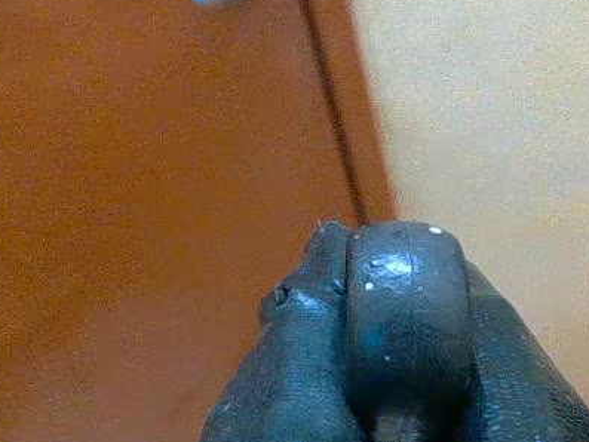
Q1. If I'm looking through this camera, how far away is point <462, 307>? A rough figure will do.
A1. 7 cm.

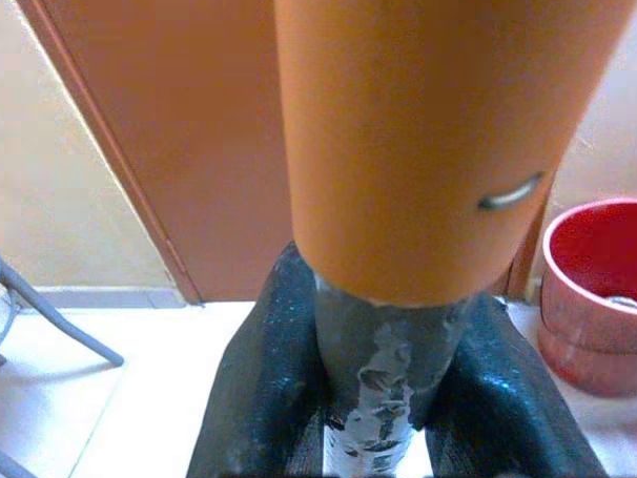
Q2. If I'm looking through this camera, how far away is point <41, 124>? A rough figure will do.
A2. 82 cm.

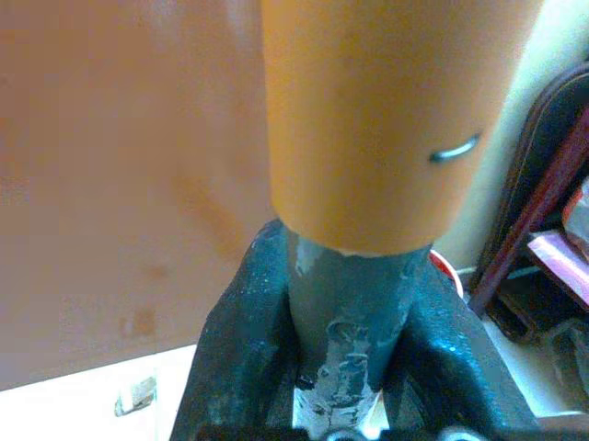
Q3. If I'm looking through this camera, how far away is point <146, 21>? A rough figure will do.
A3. 43 cm.

